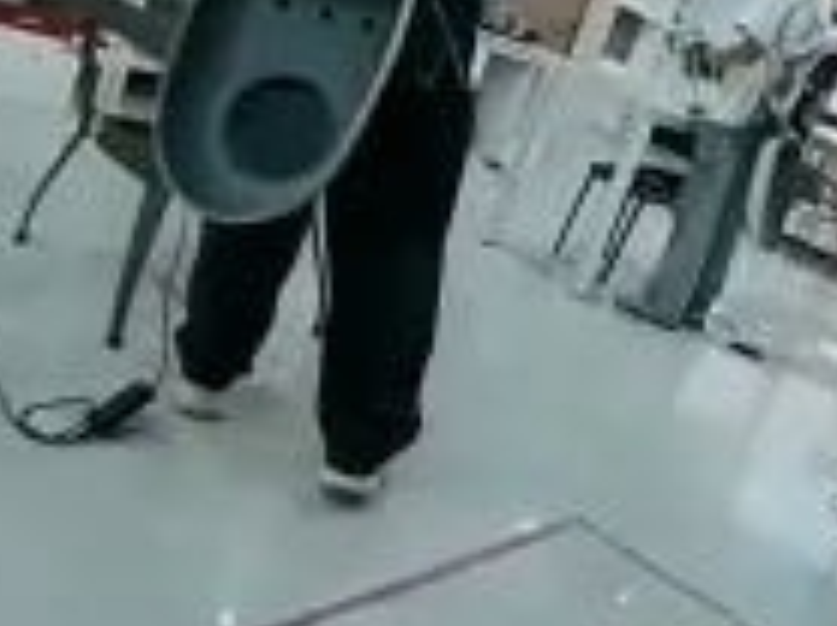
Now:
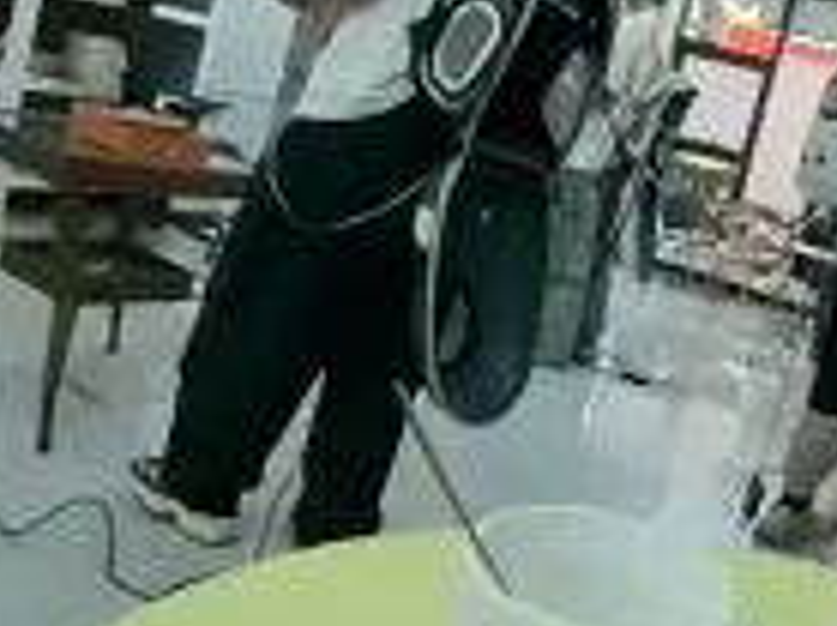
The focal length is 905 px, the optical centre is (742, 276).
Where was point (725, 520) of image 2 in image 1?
[827, 519]
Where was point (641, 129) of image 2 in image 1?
[787, 86]
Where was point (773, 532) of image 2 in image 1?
out of view
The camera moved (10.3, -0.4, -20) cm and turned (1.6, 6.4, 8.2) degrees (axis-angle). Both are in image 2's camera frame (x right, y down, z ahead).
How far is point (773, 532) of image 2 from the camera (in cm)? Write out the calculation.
Match in image 1: out of view, so can't triangulate
Depth by eye ≈ 231.5 cm
